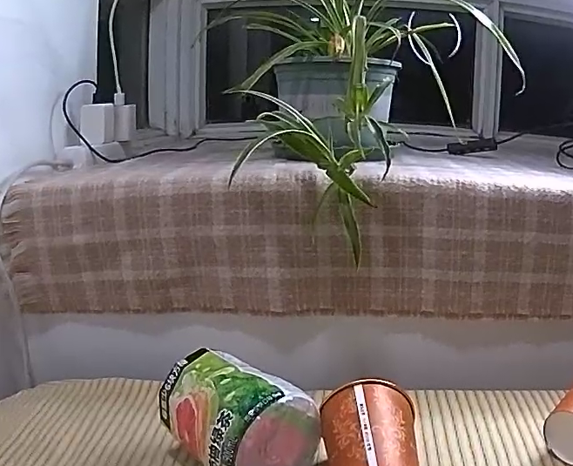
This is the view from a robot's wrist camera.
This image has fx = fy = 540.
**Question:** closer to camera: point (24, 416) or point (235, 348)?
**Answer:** I'd say point (24, 416).

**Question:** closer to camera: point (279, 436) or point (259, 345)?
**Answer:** I'd say point (279, 436).

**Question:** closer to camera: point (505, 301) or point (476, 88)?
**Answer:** I'd say point (505, 301).

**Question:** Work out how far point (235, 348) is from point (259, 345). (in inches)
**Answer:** Approximately 0.9 inches.

